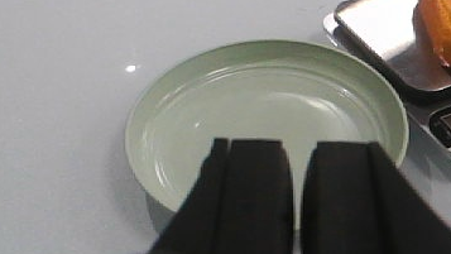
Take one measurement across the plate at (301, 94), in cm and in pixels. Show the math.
Real span ≈ 19.5 cm
Edges: (128, 120), (407, 134)
Span in pixels = √((407 − 128)² + (134 − 120)²) = 279 px
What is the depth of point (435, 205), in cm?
41.1
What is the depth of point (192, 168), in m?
0.427
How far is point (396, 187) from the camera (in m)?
0.096
